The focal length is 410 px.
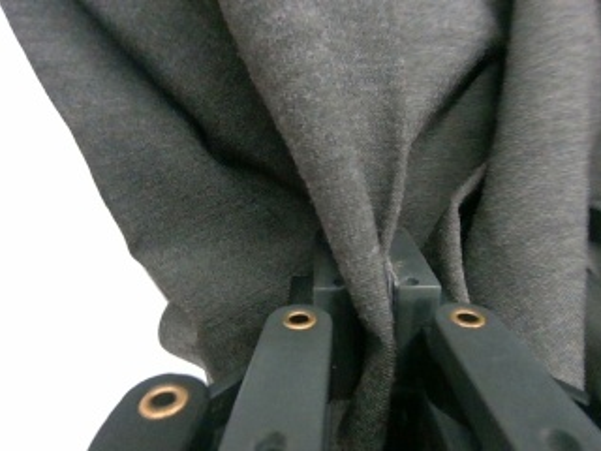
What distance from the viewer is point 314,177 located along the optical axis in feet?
0.25

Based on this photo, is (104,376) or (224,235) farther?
(104,376)

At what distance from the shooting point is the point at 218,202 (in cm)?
9.9

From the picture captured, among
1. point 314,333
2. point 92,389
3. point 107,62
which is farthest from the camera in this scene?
point 92,389

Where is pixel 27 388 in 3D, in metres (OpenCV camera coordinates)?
(-0.089, 0.053, 0.138)

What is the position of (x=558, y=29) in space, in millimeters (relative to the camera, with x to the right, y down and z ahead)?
(65, -50, 99)

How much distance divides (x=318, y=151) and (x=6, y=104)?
164mm

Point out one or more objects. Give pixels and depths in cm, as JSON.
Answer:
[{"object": "white desk", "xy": [12, 282], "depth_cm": 14.9}, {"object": "dark grey garment", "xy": [340, 141], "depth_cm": 7.4}]

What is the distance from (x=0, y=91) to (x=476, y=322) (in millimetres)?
202

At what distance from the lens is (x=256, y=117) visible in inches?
3.78

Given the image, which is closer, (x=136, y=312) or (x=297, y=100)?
(x=297, y=100)

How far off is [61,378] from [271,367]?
11.6 centimetres

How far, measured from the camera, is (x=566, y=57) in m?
0.10

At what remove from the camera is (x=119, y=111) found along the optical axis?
96mm

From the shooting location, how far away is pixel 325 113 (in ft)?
0.24

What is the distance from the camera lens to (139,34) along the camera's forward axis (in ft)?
0.30

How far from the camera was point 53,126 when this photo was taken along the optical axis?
178 millimetres

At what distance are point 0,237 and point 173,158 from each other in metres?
0.10
